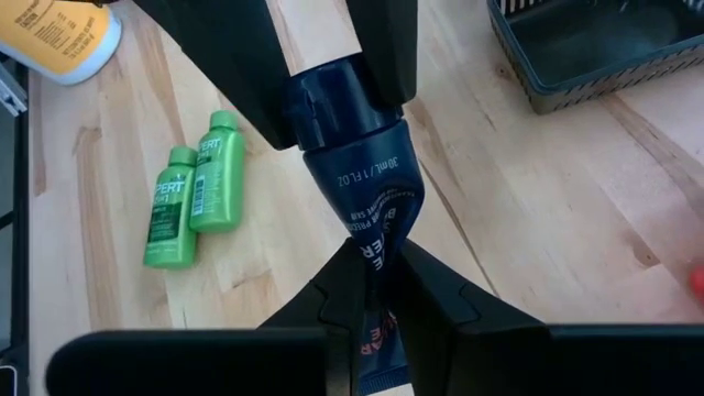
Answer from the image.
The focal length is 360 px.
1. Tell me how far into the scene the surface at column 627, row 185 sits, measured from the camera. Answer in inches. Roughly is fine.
About 8 inches.
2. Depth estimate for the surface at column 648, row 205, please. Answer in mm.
I'd estimate 206 millimeters.
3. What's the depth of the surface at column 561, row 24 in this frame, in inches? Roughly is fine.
The camera is 10 inches from the surface at column 561, row 24.
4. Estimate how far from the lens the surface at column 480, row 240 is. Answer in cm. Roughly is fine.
It's 23 centimeters away.
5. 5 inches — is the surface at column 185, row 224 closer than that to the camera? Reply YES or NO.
NO
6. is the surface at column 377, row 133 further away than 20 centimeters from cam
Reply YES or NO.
NO
